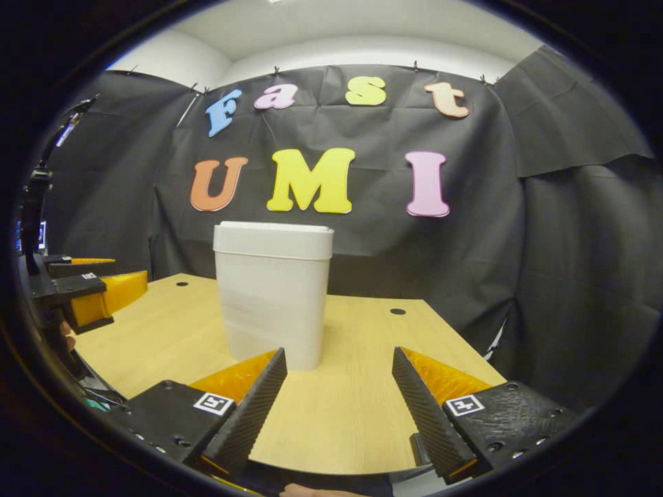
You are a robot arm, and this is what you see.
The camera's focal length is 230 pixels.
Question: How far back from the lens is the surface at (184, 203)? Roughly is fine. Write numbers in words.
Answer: Ninety-two centimetres.

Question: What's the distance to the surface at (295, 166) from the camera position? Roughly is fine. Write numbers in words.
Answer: Eighty-seven centimetres.

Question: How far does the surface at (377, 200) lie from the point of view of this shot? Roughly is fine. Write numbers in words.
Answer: Eighty-one centimetres.

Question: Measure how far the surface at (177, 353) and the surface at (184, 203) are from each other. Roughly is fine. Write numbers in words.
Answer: Eighty-eight centimetres.

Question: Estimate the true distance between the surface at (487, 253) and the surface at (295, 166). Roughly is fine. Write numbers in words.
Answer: Eighty-eight centimetres.

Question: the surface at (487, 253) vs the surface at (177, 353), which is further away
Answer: The surface at (487, 253).

